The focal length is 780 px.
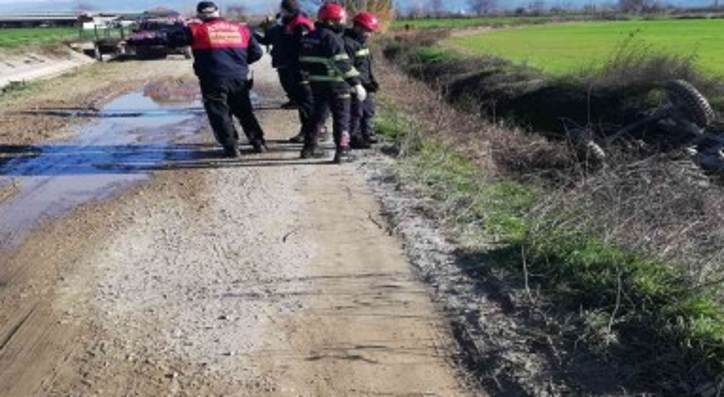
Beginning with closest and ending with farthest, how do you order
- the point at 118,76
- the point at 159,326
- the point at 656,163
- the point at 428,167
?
1. the point at 159,326
2. the point at 656,163
3. the point at 428,167
4. the point at 118,76

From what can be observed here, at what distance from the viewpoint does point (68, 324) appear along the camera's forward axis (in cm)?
487

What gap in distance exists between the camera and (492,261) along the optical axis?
5.71 meters

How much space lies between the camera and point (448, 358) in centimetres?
428

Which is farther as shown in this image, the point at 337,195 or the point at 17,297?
the point at 337,195

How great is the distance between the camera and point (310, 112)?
1022 centimetres

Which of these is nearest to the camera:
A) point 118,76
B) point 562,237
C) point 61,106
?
point 562,237

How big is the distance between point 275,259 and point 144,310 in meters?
1.22

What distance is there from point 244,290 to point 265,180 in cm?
365

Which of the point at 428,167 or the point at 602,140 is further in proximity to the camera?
the point at 602,140

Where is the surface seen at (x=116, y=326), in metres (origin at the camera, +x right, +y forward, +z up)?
(-1.50, 4.82, -0.78)

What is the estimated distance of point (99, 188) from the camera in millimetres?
8694

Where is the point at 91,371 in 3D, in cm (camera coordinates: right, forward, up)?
(-144, 421, -93)

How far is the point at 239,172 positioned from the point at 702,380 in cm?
659

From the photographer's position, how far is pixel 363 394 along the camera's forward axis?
388cm

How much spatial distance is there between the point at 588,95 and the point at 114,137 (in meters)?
7.67

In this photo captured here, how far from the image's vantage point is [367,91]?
10718mm

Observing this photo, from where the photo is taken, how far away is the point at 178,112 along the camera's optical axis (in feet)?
49.9

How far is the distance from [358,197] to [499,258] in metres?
2.51

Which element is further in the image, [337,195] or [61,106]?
[61,106]

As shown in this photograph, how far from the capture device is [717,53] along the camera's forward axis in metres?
23.0

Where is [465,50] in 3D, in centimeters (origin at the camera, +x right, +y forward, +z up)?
(366, 2742, 518)

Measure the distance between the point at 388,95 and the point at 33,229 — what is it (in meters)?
11.8
